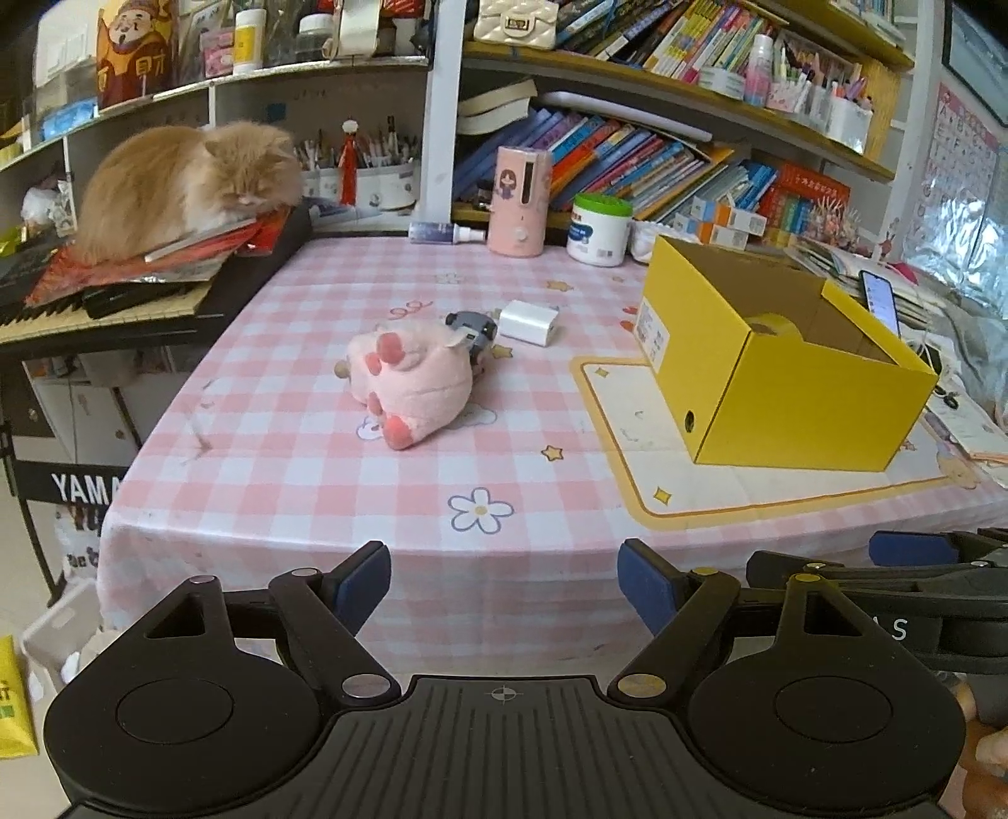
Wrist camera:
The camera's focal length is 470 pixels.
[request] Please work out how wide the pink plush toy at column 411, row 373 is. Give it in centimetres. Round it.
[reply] 9 cm
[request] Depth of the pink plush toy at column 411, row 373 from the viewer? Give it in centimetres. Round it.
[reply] 30 cm
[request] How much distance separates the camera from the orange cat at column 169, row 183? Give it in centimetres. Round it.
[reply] 47 cm
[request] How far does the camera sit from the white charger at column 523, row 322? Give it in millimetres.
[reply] 454 mm
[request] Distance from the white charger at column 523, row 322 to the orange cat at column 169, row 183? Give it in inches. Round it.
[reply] 22 in
